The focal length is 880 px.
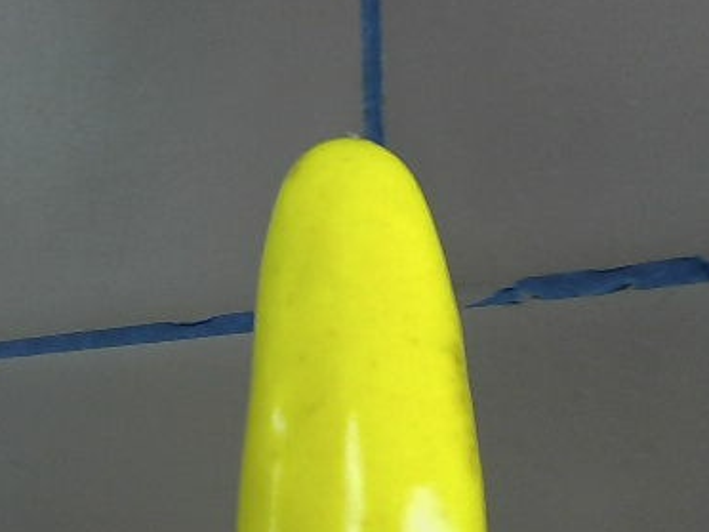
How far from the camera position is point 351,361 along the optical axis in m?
0.145

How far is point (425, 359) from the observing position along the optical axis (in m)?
0.149

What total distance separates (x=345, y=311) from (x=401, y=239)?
22 mm

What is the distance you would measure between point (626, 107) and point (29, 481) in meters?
0.335

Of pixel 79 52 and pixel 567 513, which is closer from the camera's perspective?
pixel 567 513

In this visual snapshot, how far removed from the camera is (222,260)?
1.379 feet

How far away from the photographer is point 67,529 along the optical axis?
1.387 ft

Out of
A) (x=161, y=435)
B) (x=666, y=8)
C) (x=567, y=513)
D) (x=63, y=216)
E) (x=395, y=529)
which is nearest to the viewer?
(x=395, y=529)

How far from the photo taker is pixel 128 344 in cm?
43.4

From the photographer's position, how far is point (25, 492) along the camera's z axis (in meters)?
0.441

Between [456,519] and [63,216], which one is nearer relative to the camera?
[456,519]

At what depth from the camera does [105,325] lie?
0.445 m

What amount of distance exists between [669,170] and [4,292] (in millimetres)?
350

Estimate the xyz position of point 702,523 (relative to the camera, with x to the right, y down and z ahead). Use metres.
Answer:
(0.116, 0.087, 0.302)

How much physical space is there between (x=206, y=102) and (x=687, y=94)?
0.739ft

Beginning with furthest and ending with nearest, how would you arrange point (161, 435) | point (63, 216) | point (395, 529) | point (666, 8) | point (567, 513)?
point (63, 216) > point (161, 435) > point (666, 8) > point (567, 513) > point (395, 529)

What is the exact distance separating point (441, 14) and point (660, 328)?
16.8cm

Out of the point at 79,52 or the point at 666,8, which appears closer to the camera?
the point at 666,8

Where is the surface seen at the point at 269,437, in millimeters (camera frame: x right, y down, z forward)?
(-14, 28, 142)

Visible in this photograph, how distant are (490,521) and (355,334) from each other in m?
0.209

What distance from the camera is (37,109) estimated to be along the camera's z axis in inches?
20.07

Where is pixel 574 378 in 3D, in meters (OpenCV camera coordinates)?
(0.081, 0.042, 0.333)

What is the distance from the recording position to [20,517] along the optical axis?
43.9 cm
